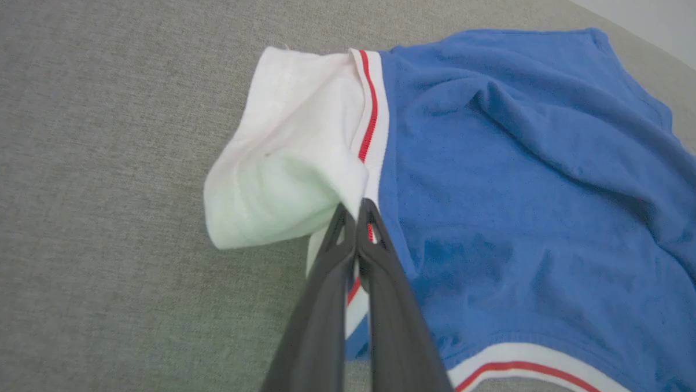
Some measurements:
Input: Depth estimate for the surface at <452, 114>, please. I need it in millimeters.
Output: 183 mm
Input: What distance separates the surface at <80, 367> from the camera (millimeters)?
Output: 110 mm
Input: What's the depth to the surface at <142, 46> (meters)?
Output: 0.147 m
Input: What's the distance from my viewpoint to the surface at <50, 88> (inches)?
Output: 5.1 in
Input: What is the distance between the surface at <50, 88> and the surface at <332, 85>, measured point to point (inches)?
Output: 5.5 in
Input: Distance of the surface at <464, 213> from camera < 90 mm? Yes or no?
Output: no
